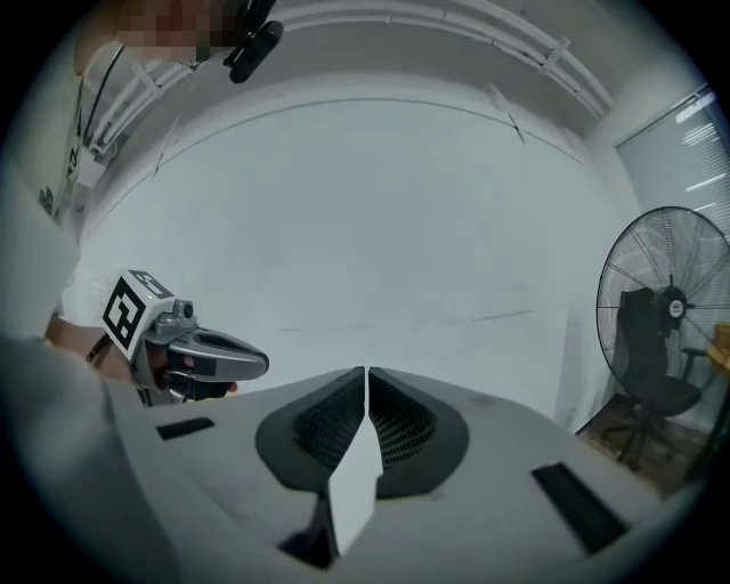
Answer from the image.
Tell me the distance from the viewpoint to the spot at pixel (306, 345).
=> Depth: 55.9 centimetres.
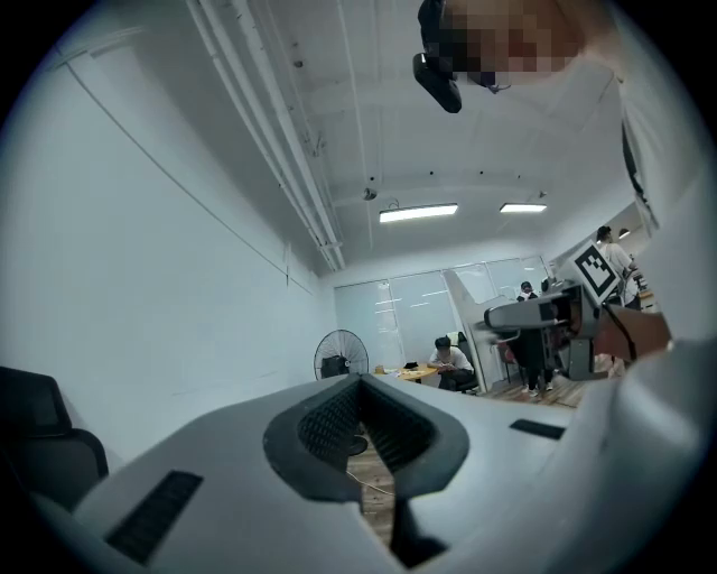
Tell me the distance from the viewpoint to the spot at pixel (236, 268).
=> Depth: 110.0 centimetres.
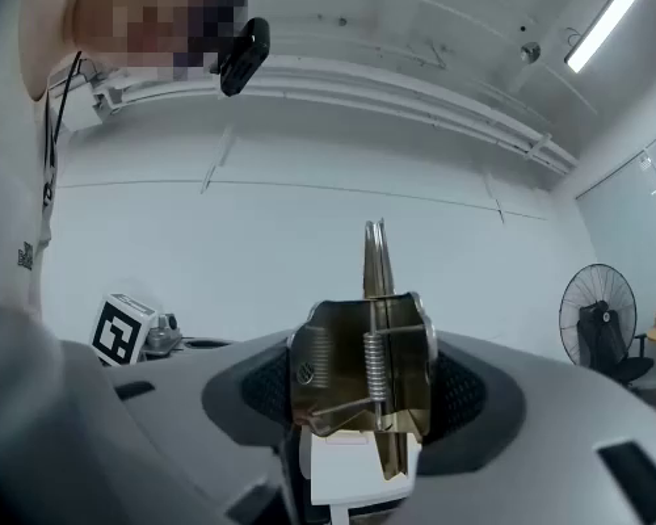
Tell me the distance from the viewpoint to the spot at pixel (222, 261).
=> Depth: 112.9 centimetres.
